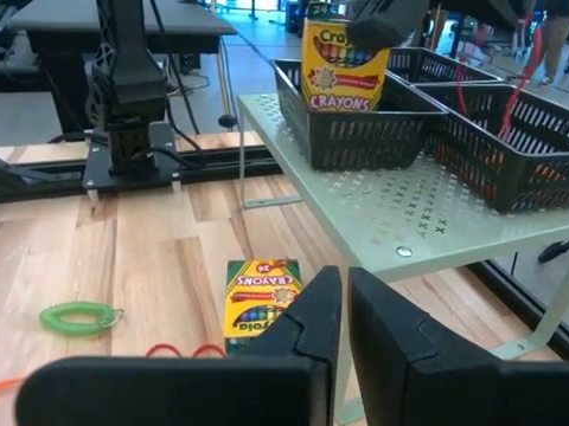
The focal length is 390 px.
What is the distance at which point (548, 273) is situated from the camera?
1716 millimetres

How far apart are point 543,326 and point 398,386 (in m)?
0.38

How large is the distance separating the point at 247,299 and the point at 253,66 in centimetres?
364.8

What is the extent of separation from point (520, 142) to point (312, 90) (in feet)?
0.65

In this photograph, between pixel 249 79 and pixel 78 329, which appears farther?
pixel 249 79

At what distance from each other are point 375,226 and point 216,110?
9.537 ft

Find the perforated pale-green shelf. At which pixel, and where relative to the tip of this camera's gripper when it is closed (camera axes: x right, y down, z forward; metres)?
(435, 201), offset (0.092, -0.028, 0.166)

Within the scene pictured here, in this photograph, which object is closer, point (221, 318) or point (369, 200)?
point (369, 200)

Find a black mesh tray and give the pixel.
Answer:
(352, 118)

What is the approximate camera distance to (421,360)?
5.7 centimetres

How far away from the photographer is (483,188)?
0.882 feet

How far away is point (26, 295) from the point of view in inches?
15.28

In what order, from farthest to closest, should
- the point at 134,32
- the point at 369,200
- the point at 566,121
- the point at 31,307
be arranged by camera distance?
the point at 134,32 > the point at 31,307 > the point at 566,121 > the point at 369,200

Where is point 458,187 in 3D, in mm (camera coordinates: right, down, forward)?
(137, -20, 292)

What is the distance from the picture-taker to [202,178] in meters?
0.59

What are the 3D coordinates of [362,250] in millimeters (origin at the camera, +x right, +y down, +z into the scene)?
(46, 22, 223)

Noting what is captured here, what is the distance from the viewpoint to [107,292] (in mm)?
394

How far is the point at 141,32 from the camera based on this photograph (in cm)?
46.7

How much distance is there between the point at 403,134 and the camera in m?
0.29
